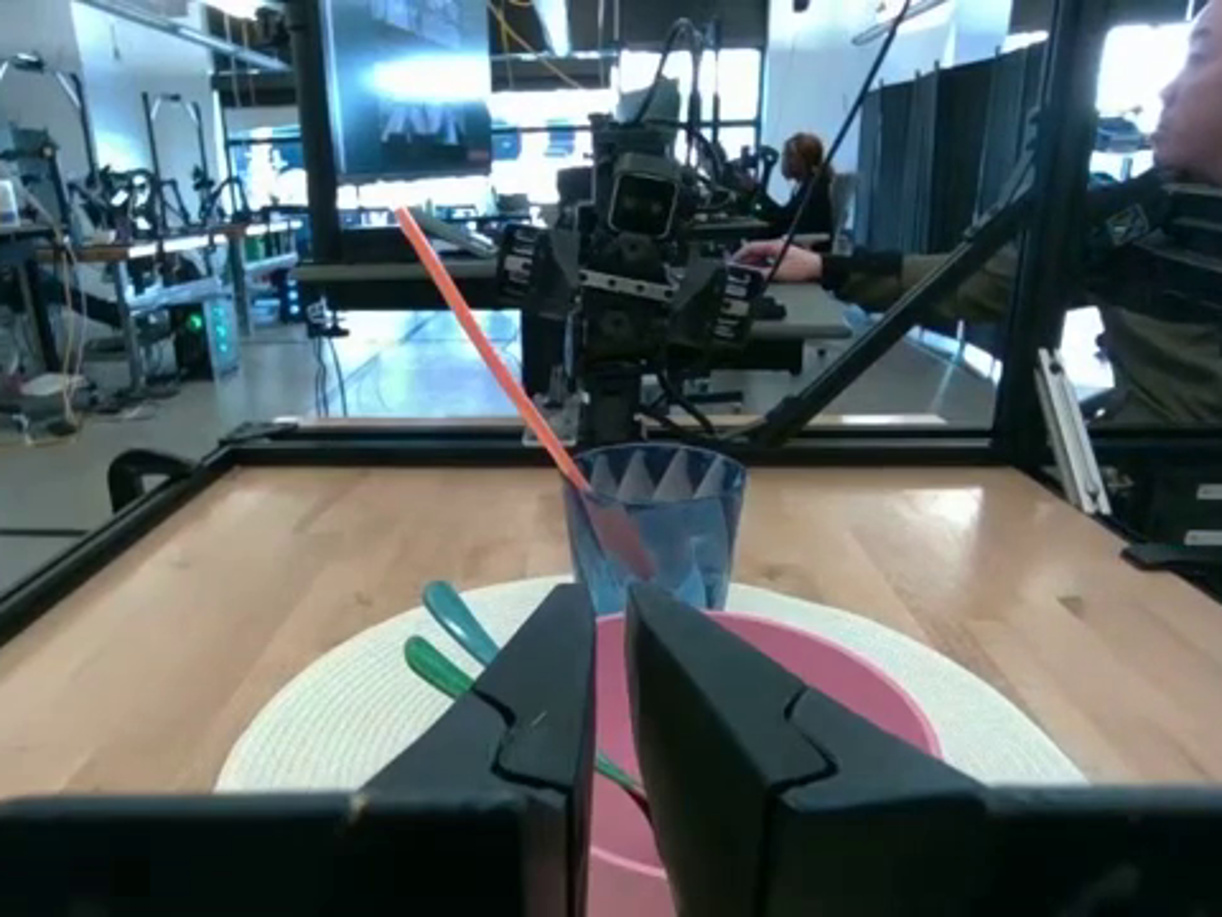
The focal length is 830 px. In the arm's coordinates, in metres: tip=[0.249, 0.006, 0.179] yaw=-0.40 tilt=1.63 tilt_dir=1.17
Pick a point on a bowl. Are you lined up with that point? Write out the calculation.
Bowl: at (627, 869)
Spot straight below the gripper: below the image
Error right in the image ≈ 0.014 m
Error up in the image ≈ 0.075 m
Image right, in the arm's axes = (cos(yaw), sin(yaw)) = (cos(-0.40), sin(-0.40)) = (0.921, -0.389)
Image up, in the arm's axes = (-sin(yaw), cos(yaw)) = (0.389, 0.921)
Move = error right * image right + error up * image up = 0.014 * (0.921, -0.389) + 0.075 * (0.389, 0.921) = (0.042, 0.064) m
New position = tip + move = (0.249, 0.006) + (0.042, 0.064) = (0.291, 0.070) m
Distance to move = sqrt(0.042^2 + 0.064^2) = 0.077 m
Lined up (within 0.02 m)? 0.077 >= 0.02, so no
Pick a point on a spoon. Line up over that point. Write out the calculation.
Spoon: at (446, 607)
Spot straight below the gripper: below the image
Error right in the image ≈ -0.041 m
Error up in the image ≈ 0.179 m
Image right, in the arm's axes = (cos(yaw), sin(yaw)) = (cos(-0.40), sin(-0.40)) = (0.921, -0.389)
Image up, in the arm's axes = (-sin(yaw), cos(yaw)) = (0.389, 0.921)
Move = error right * image right + error up * image up = -0.041 * (0.921, -0.389) + 0.179 * (0.389, 0.921) = (0.032, 0.181) m
New position = tip + move = (0.249, 0.006) + (0.032, 0.181) = (0.281, 0.187) m
Distance to move = sqrt(0.032^2 + 0.181^2) = 0.184 m
Lined up to begin with (within 0.02 m)? 0.184 >= 0.02, so no
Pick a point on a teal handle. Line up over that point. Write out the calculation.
Teal handle: at (428, 663)
Spot straight below the gripper: below the image
Error right in the image ≈ -0.045 m
Error up in the image ≈ 0.148 m
Image right, in the arm's axes = (cos(yaw), sin(yaw)) = (cos(-0.40), sin(-0.40)) = (0.921, -0.389)
Image up, in the arm's axes = (-sin(yaw), cos(yaw)) = (0.389, 0.921)
Move = error right * image right + error up * image up = -0.045 * (0.921, -0.389) + 0.148 * (0.389, 0.921) = (0.016, 0.154) m
New position = tip + move = (0.249, 0.006) + (0.016, 0.154) = (0.265, 0.160) m
Distance to move = sqrt(0.016^2 + 0.154^2) = 0.155 m
Lined up to begin with (within 0.02 m)? 0.155 >= 0.02, so no
